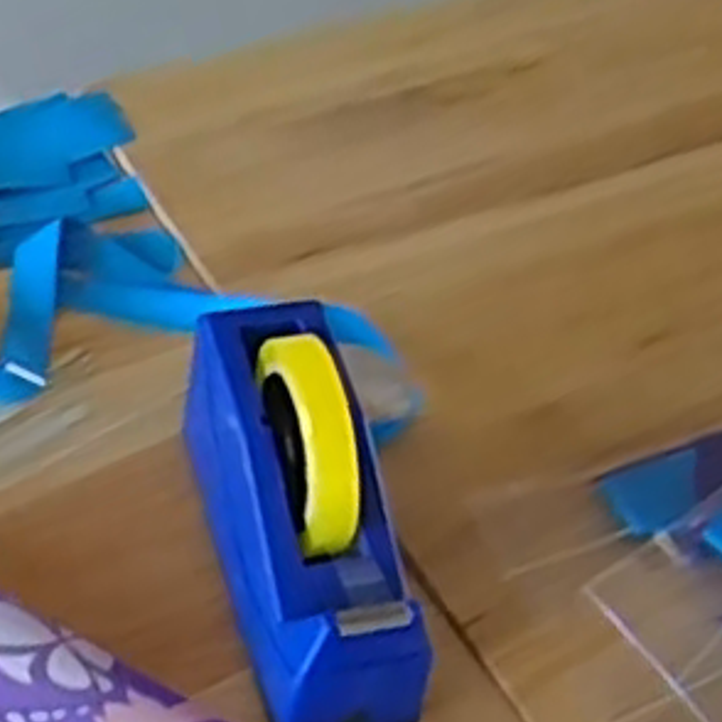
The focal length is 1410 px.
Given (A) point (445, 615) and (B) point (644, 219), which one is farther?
(B) point (644, 219)

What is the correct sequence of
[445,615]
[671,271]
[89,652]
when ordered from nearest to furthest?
[89,652], [445,615], [671,271]

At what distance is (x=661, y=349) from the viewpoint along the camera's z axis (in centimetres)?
93.2

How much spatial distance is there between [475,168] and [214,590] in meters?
0.368

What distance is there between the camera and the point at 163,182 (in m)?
0.901

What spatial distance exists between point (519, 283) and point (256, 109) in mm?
205

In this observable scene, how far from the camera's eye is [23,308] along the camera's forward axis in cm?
81.7

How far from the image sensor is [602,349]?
927 mm

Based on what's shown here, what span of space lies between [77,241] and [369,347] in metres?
0.199

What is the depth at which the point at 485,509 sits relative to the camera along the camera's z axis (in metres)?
0.744

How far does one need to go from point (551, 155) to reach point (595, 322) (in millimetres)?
122

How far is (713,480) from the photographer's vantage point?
0.798 m

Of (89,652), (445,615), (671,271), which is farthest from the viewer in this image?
(671,271)

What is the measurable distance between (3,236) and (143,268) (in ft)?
0.283

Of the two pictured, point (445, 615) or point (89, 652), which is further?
point (445, 615)

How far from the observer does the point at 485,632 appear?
2.330ft

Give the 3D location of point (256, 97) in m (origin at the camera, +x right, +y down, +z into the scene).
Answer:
(-0.069, -0.171, 0.944)

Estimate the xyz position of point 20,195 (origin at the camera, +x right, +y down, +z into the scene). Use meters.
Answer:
(-0.217, -0.105, 0.905)

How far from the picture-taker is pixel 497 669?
702mm

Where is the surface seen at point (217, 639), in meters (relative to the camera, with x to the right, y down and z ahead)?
(-0.072, 0.140, 0.696)

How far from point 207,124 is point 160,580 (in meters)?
0.342

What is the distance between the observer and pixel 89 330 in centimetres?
82.9
